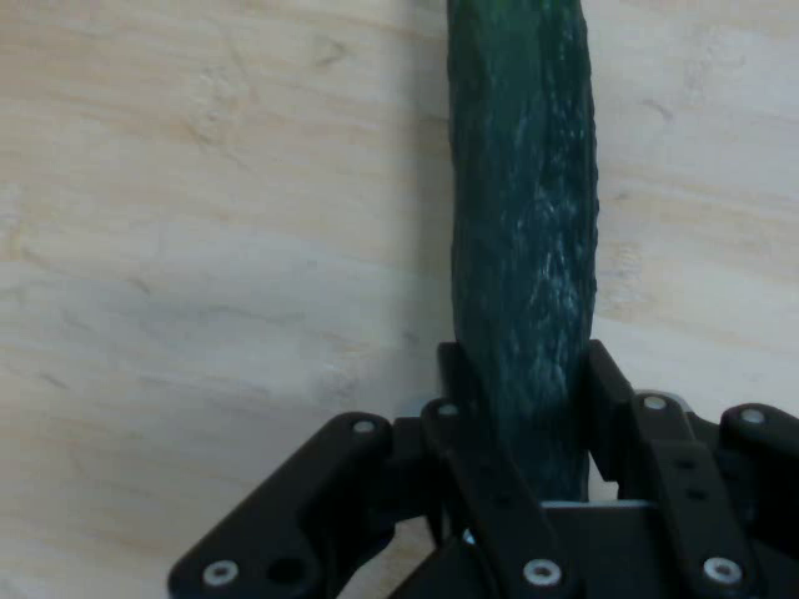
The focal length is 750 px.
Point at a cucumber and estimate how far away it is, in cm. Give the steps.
Pixel: (522, 136)
Edges: (452, 251), (595, 248)
Apparent span = √((595 - 452)² + (251 - 248)²) = 143 px
Real span ≈ 3.5 cm
Depth = focal length × real span / apparent span = 750 × 3.5 / 143 = 18.4 cm
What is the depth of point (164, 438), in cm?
22.2
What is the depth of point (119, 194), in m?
0.23
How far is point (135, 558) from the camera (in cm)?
21.9
